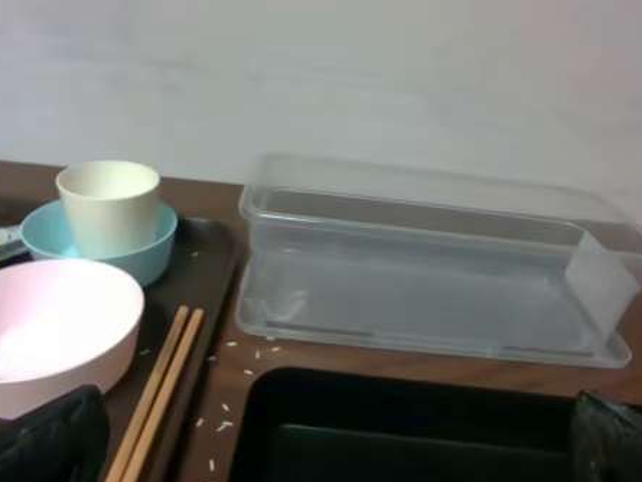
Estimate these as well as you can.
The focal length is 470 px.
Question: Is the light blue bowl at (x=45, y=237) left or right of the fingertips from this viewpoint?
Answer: left

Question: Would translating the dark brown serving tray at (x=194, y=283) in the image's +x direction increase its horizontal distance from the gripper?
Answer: nope

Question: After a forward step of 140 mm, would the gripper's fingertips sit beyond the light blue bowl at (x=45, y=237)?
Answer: nope

